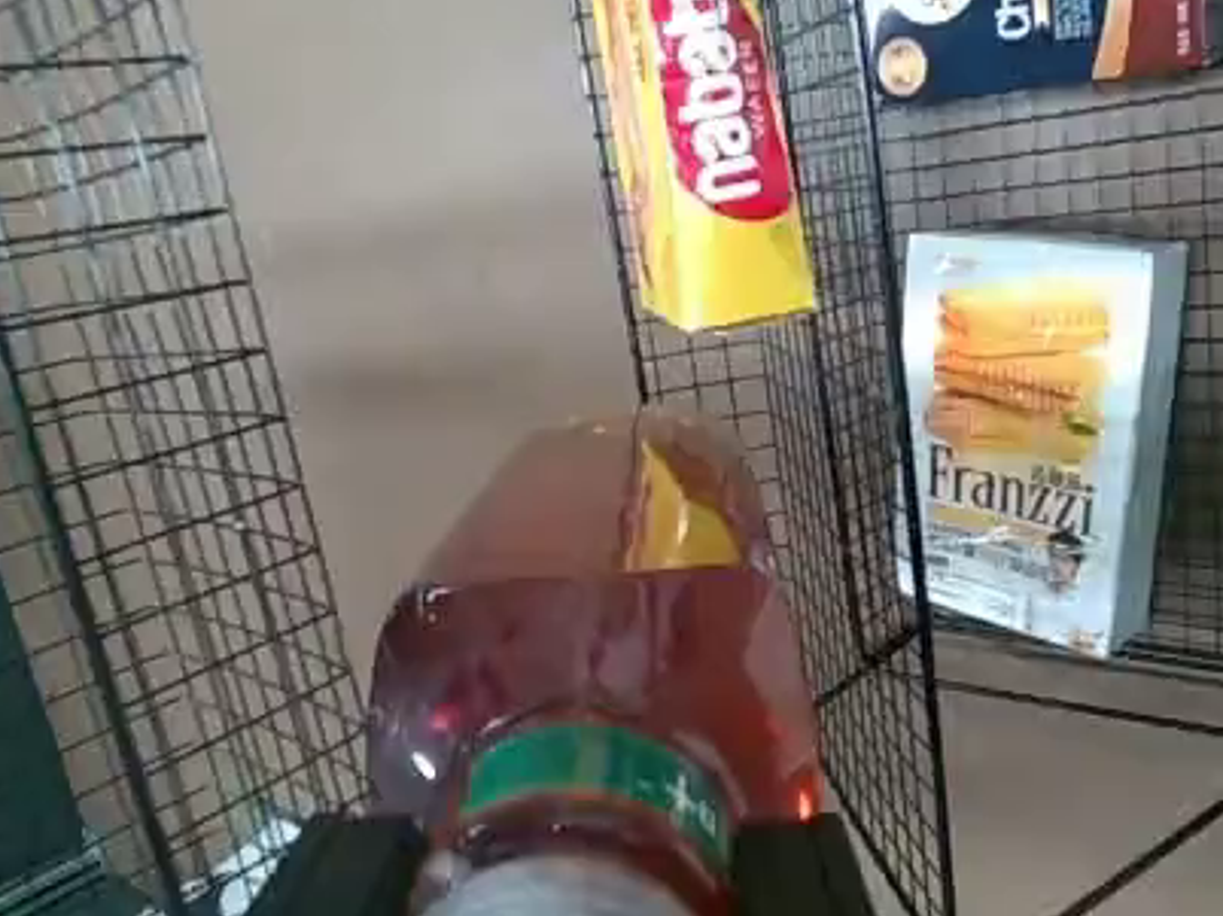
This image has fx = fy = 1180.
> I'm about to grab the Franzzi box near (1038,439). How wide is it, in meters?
0.10 meters wide.
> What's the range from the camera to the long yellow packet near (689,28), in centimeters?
The depth is 30 centimeters.
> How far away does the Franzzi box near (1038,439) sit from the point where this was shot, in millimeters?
451 millimeters, roughly.
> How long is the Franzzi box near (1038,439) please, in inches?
I make the Franzzi box near (1038,439) about 6 inches.
